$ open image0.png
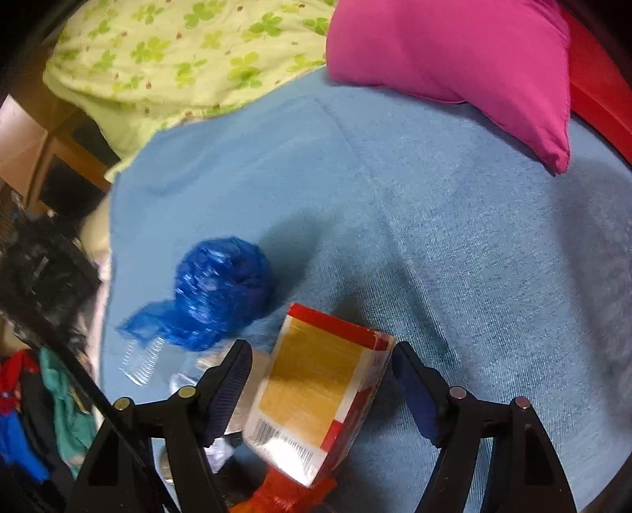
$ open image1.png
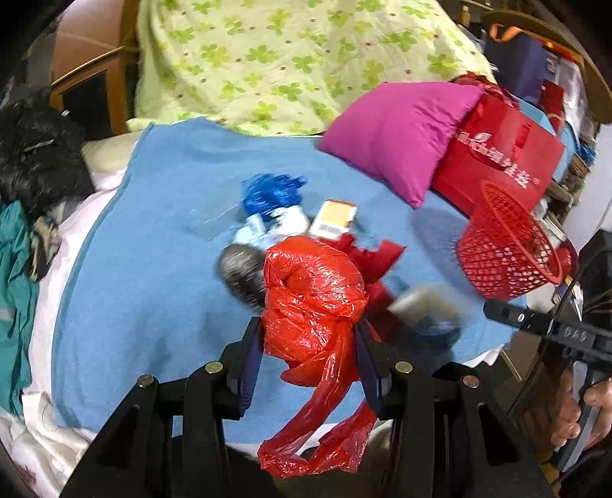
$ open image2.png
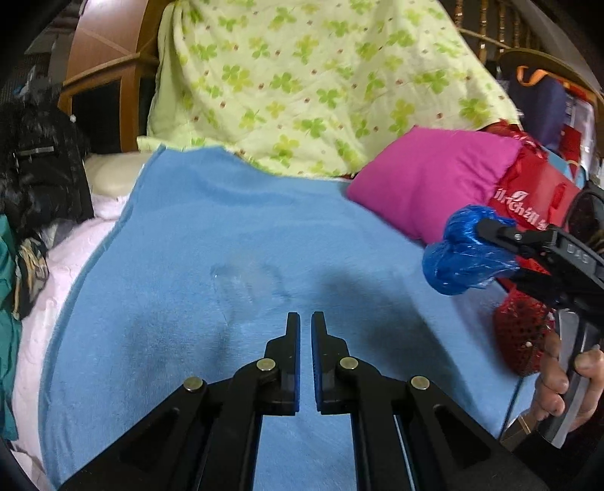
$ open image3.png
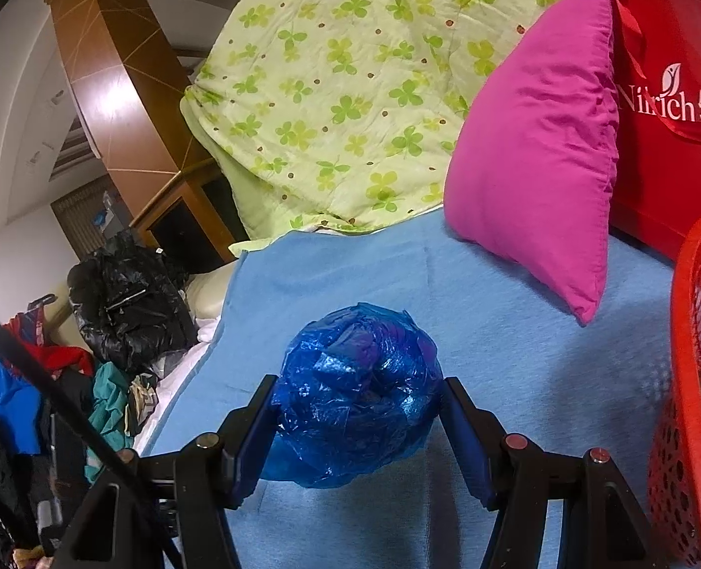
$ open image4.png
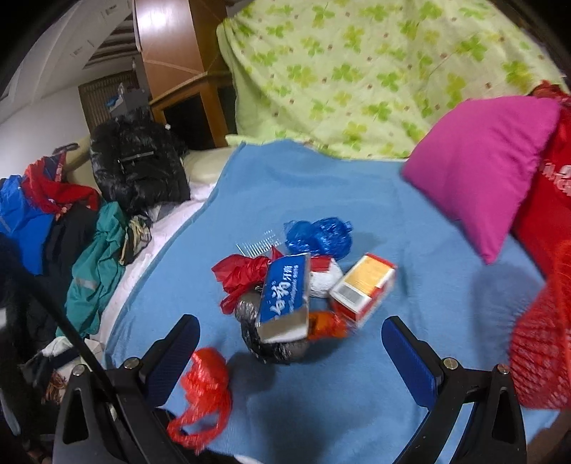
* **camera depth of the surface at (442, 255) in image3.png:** 0.47 meters.
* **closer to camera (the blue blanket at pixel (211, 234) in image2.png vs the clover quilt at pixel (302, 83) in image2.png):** The blue blanket.
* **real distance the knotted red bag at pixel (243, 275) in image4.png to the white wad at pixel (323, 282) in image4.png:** 0.11 meters.
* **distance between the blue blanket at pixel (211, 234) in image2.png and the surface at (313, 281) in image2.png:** 0.20 meters.
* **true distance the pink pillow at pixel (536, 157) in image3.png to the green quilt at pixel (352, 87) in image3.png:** 0.80 meters.
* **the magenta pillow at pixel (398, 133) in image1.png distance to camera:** 0.44 meters.
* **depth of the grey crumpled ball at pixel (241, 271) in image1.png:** 0.26 meters.
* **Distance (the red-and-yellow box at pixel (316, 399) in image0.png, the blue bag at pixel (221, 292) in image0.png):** 0.09 meters.
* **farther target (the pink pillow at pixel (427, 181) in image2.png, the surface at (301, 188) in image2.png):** The surface at (301, 188) in image2.png.
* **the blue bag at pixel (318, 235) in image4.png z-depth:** 0.32 meters.
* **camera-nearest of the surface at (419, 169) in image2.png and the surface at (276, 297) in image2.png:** The surface at (276, 297) in image2.png.
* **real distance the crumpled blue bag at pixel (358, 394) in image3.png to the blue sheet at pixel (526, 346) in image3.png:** 0.23 meters.
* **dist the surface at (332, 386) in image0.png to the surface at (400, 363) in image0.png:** 0.03 meters.
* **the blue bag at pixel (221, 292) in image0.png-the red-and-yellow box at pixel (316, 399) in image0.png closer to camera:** The red-and-yellow box.
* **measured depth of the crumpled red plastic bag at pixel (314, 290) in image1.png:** 0.10 meters.
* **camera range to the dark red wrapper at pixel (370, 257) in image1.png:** 0.26 meters.
